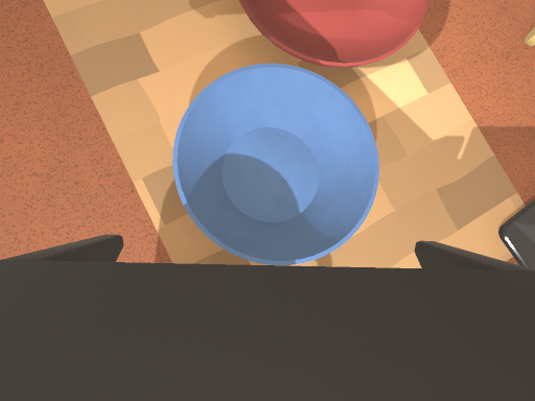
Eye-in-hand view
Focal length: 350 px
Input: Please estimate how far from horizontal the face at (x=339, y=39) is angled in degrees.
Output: 3°
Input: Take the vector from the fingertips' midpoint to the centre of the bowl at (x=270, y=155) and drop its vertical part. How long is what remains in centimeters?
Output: 7.7 cm
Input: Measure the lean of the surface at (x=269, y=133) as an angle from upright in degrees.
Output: 89°
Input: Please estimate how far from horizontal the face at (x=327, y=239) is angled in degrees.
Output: 56°
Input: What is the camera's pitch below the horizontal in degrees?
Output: 77°
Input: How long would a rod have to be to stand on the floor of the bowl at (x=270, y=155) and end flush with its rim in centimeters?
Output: 4.4 cm
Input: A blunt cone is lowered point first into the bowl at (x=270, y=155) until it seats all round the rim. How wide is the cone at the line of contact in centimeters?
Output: 15.4 cm
